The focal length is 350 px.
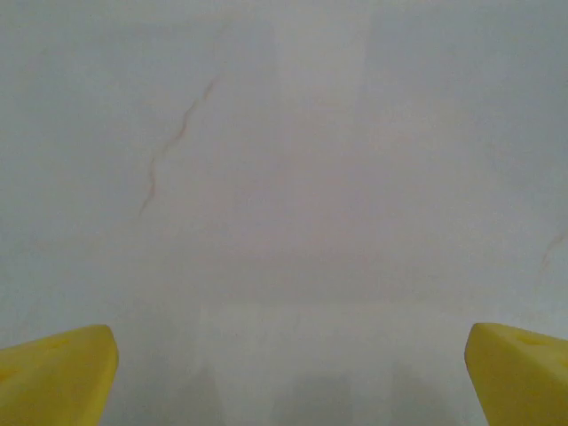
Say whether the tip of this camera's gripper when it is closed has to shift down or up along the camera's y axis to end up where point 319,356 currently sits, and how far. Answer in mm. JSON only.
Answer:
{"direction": "down", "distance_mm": 20}

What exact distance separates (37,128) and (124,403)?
6.49 inches

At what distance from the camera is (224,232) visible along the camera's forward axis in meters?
0.16

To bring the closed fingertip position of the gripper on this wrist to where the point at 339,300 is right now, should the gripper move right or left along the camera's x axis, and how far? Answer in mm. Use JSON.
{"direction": "right", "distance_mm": 21}

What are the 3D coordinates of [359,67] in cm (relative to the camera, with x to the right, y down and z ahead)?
(4.5, -8.7, 20.8)

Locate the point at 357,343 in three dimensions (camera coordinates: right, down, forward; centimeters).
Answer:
(2.8, 5.1, 13.4)

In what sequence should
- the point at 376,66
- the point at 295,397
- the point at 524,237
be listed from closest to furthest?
the point at 295,397 → the point at 524,237 → the point at 376,66

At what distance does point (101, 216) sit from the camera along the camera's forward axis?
170 millimetres

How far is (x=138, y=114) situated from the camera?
0.20 meters

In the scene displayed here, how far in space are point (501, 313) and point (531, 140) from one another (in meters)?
0.09

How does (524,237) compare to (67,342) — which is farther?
(524,237)

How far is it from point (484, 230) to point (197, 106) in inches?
6.40

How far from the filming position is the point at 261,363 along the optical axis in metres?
0.13

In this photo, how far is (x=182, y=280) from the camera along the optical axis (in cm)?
15.1

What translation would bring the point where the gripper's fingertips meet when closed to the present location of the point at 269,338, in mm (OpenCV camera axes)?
(-8, 15, 44)

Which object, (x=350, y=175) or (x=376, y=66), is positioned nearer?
(x=350, y=175)

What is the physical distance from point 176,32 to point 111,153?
10.5 cm

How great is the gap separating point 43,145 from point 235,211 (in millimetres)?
124

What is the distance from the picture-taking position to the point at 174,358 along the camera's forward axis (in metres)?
0.14

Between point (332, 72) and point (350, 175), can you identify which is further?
point (332, 72)

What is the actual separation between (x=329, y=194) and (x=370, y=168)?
0.084ft

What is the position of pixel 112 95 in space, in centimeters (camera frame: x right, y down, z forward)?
(-10.5, -7.2, 21.2)

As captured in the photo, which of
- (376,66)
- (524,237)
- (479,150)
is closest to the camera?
(524,237)

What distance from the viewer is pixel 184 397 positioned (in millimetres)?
129

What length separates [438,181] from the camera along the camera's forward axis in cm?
16.6

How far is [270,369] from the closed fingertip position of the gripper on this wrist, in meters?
0.05

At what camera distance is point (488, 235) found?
15.2 centimetres
